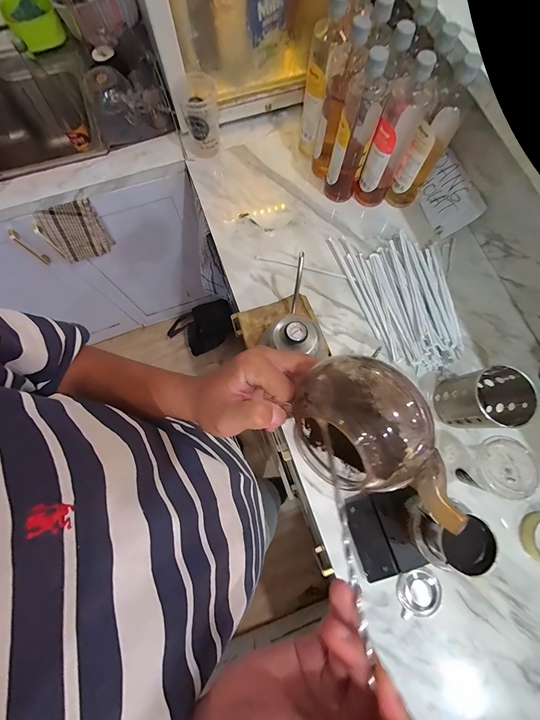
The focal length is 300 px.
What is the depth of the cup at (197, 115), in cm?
67.6
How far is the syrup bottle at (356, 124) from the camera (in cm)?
58.6
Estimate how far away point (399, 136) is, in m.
0.552
